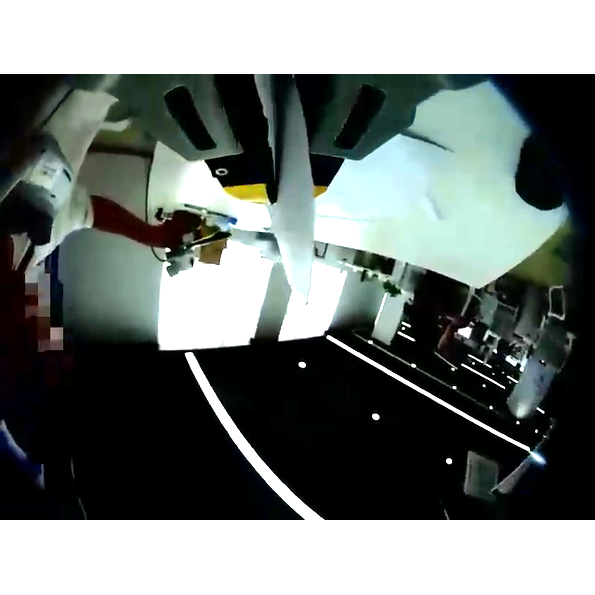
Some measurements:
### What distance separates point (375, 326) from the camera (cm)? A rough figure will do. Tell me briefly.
Point (375, 326) sits 569 centimeters from the camera.

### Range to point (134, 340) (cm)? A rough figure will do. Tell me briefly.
Seen from the camera, point (134, 340) lies at a depth of 224 centimeters.

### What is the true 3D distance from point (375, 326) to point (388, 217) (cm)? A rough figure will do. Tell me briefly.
The segment joining point (375, 326) and point (388, 217) has a length of 608 centimeters.

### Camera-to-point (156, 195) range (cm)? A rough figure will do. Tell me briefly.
In camera coordinates, point (156, 195) has a depth of 82 centimeters.

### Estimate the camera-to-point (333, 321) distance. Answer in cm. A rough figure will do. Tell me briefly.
In this image, the depth of point (333, 321) is roughly 531 centimeters.

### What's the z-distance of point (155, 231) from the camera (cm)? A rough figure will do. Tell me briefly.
The depth of point (155, 231) is 43 centimeters.

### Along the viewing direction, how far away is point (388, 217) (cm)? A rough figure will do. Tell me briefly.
Relative to the camera, point (388, 217) sits at a depth of 41 centimeters.

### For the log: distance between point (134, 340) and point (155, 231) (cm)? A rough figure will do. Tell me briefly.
The direct distance between point (134, 340) and point (155, 231) works out to 269 centimeters.

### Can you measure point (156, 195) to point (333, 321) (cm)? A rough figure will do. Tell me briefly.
Between point (156, 195) and point (333, 321), the distance is 515 centimeters.

